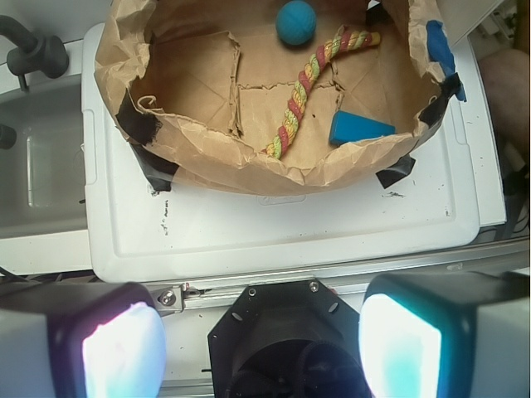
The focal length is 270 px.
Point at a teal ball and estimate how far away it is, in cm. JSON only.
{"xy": [295, 24], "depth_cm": 26.4}
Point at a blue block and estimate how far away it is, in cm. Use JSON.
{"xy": [351, 128], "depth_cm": 25.8}
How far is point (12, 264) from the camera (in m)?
0.307
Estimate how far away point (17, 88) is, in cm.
31.8
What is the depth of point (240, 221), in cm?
28.1
